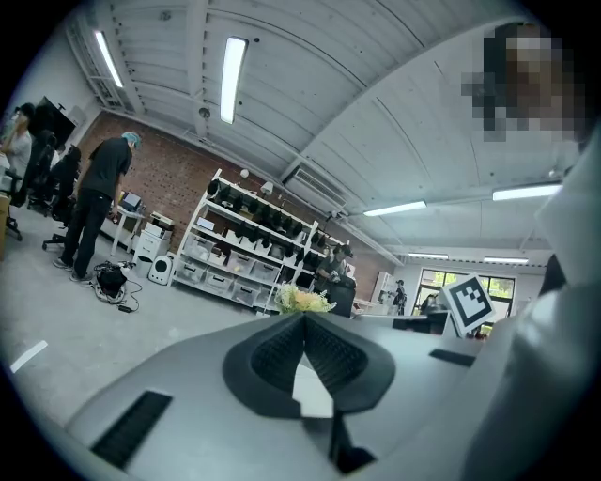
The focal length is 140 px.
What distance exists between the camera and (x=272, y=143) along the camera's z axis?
2.273 metres

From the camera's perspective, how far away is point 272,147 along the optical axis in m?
2.395

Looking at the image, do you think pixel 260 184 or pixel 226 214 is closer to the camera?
pixel 226 214

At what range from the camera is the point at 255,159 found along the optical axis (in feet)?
9.418

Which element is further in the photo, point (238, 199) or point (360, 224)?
point (360, 224)

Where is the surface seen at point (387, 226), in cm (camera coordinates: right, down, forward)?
(237.0, -36.2, 346.3)

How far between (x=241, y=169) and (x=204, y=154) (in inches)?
35.15

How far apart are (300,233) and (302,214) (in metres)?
0.827

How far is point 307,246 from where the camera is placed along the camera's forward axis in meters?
2.716

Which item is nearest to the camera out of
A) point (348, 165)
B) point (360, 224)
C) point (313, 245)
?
point (348, 165)

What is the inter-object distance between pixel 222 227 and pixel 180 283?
1.249 m

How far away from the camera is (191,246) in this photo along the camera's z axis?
5.856 feet

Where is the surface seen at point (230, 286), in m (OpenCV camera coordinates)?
(-1.094, 0.725, 2.040)

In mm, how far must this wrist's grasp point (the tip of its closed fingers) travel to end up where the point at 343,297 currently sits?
2173

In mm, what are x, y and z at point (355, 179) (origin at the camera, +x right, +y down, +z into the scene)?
(1058, -1152, 2469)

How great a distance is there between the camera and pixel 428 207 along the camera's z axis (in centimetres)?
202.3

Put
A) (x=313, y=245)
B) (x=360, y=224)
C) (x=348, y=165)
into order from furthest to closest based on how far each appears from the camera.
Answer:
(x=360, y=224), (x=313, y=245), (x=348, y=165)

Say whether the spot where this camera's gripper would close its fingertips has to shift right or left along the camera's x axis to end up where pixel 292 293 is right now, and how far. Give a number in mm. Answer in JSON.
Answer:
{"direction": "left", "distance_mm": 29}

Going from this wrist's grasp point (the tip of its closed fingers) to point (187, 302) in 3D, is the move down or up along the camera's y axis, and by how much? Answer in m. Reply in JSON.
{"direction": "down", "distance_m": 0.806}

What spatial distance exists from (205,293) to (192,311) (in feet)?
2.266

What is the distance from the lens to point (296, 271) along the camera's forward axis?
2632 millimetres

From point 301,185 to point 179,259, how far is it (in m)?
2.570

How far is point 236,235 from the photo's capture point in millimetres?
2150

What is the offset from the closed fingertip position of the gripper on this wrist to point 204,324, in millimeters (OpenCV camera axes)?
(-1114, 925, 1195)

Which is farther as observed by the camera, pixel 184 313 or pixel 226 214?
pixel 226 214

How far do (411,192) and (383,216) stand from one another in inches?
45.34

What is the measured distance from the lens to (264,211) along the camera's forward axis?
7.637 feet
